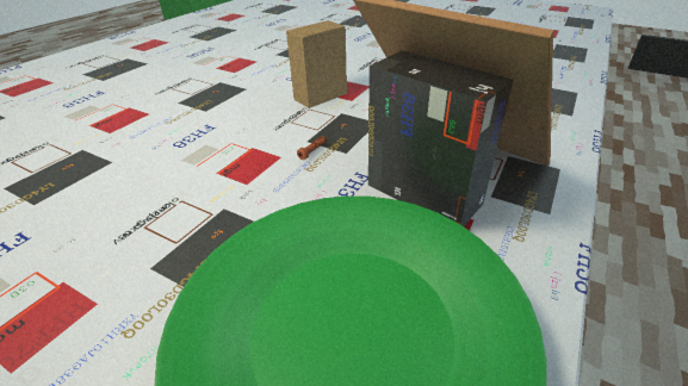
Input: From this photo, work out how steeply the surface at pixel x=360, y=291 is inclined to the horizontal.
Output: 0°
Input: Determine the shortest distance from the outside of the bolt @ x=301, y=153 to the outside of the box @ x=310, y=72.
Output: 3.3in
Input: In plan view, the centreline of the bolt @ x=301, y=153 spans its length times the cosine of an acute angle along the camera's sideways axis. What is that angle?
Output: 54°
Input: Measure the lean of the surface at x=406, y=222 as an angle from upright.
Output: 67°
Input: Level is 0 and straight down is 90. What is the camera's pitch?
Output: 39°
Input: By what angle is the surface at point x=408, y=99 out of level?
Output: 90°
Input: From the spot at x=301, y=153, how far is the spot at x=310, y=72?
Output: 4.7in
